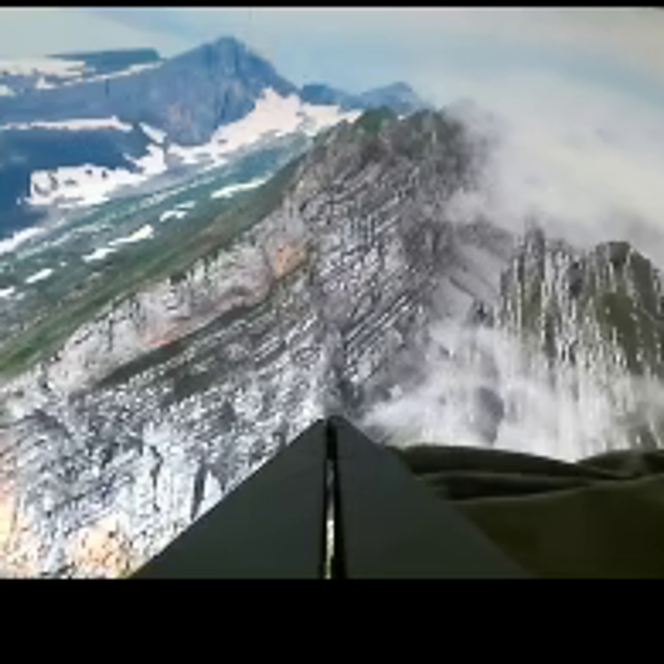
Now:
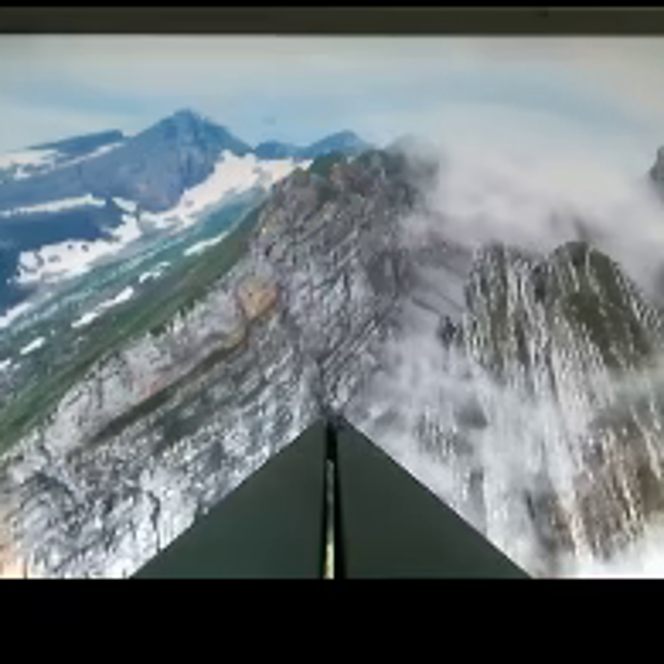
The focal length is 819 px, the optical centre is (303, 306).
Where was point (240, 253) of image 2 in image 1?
[272, 205]
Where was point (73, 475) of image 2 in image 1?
[74, 417]
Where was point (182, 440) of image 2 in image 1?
[192, 396]
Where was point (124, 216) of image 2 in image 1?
[150, 145]
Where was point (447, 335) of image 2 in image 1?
[478, 320]
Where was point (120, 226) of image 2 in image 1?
[146, 156]
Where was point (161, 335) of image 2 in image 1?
[181, 282]
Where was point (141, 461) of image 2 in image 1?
[146, 412]
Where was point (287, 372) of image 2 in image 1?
[309, 339]
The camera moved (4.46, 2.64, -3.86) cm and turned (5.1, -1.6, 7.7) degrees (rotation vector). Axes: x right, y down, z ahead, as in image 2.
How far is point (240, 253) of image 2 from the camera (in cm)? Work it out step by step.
In image 1: (272, 205)
Lens distortion: small
Corrected for the turn = (272, 205) rotated by (-5.1, 1.6, -7.7) degrees = (287, 282)
Shift in x = 287 - 240 = 47 px
Pixels from centre = 287 - 303 = -16 px
Depth = (focal length * move right - pixels from centre * move ahead) / shift = (819 * 4.46 - (-16) * (-3.86)) / 47 = (3652.74 - 61.76) / 47 = 3590.98 / 47 = 76.4 cm
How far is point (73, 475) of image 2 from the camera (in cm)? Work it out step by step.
In image 1: (74, 417)
Lens distortion: small
Corrected for the turn = (74, 417) rotated by (-5.1, 1.6, -7.7) degrees = (117, 520)
Shift in y = 520 - 475 = 45 px
Pixels from centre = 520 - 306 = 214 px
Depth = (focal length * move down - pixels from centre * move ahead) / shift = (819 * 2.64 - 214 * (-3.86)) / 45 = (2162.16 - (-826.04)) / 45 = 2988.2 / 45 = 66.4 cm
